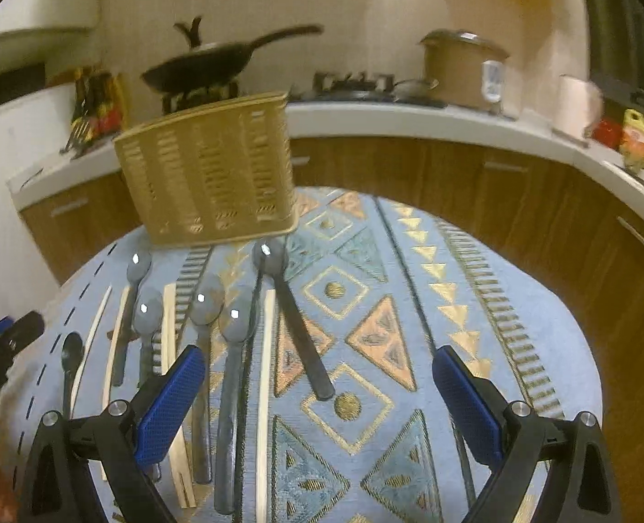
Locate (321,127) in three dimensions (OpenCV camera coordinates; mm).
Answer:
(-1, -218, 421)

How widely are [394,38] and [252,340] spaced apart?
3.550 feet

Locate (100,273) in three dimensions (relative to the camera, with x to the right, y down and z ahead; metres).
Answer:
(-0.277, 0.012, 0.270)

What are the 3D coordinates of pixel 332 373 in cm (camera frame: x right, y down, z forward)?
(0.7, 7.3, 17.3)

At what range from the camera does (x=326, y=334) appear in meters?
0.198

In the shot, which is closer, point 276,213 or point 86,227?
point 276,213

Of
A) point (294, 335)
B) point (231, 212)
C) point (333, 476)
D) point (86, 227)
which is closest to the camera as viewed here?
point (333, 476)

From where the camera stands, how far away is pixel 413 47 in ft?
2.542

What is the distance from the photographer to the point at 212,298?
23.0 cm

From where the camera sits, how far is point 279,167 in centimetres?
25.5

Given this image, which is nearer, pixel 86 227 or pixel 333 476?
pixel 333 476

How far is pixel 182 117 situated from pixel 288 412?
0.251 metres

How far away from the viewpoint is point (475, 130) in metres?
0.434

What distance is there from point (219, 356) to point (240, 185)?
160 mm

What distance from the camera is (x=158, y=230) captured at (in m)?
0.282

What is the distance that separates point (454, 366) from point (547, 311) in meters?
0.194

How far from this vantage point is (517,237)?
62.5cm

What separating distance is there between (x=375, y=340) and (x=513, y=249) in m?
0.684

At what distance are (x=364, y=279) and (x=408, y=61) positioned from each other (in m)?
0.993

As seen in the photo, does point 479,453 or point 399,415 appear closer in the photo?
point 479,453

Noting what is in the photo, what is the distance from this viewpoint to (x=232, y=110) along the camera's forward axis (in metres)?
0.207

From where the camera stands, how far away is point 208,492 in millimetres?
108

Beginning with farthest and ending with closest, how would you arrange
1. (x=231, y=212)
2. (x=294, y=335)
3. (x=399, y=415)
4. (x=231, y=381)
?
1. (x=231, y=212)
2. (x=294, y=335)
3. (x=231, y=381)
4. (x=399, y=415)
